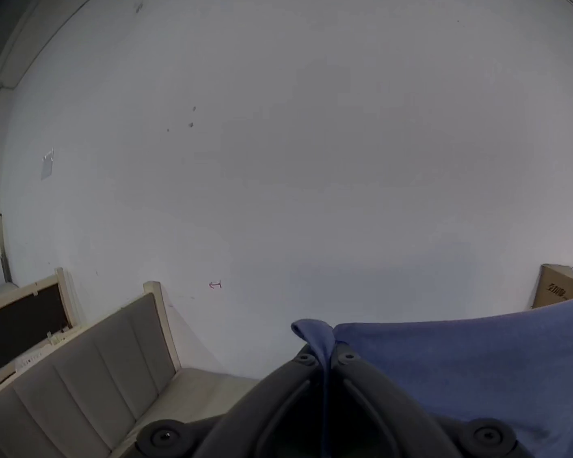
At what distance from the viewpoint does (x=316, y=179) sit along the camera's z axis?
662 mm

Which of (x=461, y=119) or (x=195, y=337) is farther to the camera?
(x=195, y=337)

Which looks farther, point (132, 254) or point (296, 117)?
point (132, 254)

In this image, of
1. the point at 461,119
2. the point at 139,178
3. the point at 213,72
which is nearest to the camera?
the point at 461,119

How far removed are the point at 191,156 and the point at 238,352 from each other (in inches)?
28.48

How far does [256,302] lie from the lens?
0.748m

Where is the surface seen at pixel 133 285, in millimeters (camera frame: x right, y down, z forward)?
(-675, 223, 857)

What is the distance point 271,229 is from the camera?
0.706 m

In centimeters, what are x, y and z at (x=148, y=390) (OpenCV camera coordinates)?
(-53.3, 55.6, 60.9)

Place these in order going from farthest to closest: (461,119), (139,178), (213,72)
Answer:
(139,178) → (213,72) → (461,119)

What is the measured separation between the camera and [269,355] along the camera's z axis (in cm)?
76.7

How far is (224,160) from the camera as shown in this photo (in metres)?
0.709

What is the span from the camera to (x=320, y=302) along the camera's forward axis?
70.4 centimetres

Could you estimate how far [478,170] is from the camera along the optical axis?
21.69 inches

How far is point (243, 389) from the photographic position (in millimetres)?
722

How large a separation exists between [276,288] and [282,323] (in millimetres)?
130

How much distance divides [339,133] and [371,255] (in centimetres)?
37.7

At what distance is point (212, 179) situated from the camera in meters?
0.724

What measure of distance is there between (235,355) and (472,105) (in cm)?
124.4

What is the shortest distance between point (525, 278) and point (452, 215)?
0.454m

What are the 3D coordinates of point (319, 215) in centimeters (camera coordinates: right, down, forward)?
(9.6, -4.0, 67.3)

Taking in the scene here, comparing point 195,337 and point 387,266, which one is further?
point 195,337

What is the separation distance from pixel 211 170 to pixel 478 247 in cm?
91.4
